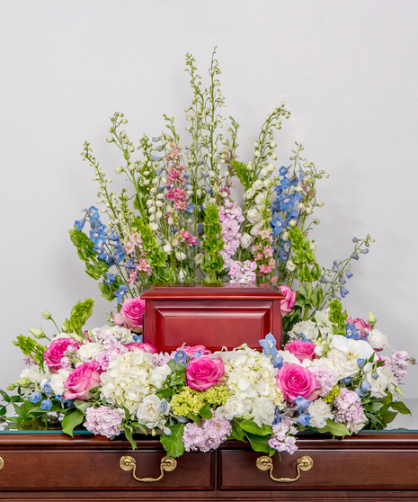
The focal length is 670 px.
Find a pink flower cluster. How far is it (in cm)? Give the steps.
Pixel: (230, 229)
Endpoints: (227, 267), (230, 201)
Span in pixels = sqrt((230 - 227)^2 + (267 - 201)^2) = 66 px
Real span: about 13.1 cm
Distance from the camera = focal length * real span / span in pixels = 670 * 13.1 / 66 = 133.0 cm
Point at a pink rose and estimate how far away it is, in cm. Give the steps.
Pixel: (297, 382)
Endpoints: (278, 372), (318, 394)
Span in pixels = sqrt((318 - 278)^2 + (394 - 372)^2) = 46 px
Real span: about 7.1 cm
Distance from the camera = focal length * real span / span in pixels = 670 * 7.1 / 46 = 103.4 cm
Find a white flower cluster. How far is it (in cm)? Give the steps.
Pixel: (250, 386)
Endpoints: (239, 348), (261, 425)
Span in pixels = sqrt((261 - 239)^2 + (425 - 348)^2) = 80 px
Real span: about 12.4 cm
Distance from the camera = focal length * real span / span in pixels = 670 * 12.4 / 80 = 103.8 cm
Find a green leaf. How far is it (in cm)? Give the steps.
Pixel: (173, 441)
Endpoints: (173, 457), (175, 424)
Span in pixels = sqrt((175 - 173)^2 + (457 - 424)^2) = 33 px
Real span: about 5.0 cm
Distance from the camera = focal length * real span / span in pixels = 670 * 5.0 / 33 = 101.5 cm
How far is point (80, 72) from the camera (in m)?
1.478
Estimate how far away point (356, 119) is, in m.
1.486
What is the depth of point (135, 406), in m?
1.038
